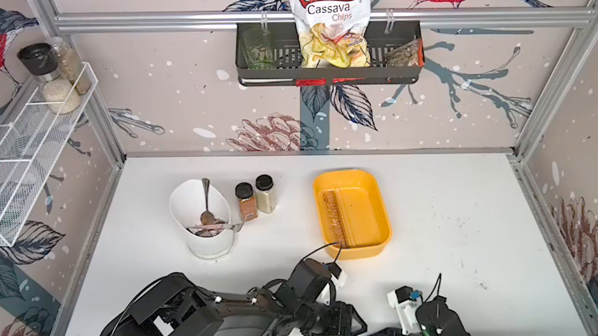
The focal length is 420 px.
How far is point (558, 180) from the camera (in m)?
1.115
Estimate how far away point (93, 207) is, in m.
1.158
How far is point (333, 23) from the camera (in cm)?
85.8
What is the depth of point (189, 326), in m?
0.486
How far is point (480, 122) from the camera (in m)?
1.219
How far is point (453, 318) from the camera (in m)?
0.691
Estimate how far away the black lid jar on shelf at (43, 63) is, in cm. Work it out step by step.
Physical size ≈ 8.3 cm
Endpoints: (29, 45), (57, 81)
Size in the image = √((57 - 29)² + (81 - 45)²) = 46 px
Distance from the camera = focal length × physical size / size in the image = 420 × 8.3 / 46 = 75.8 cm
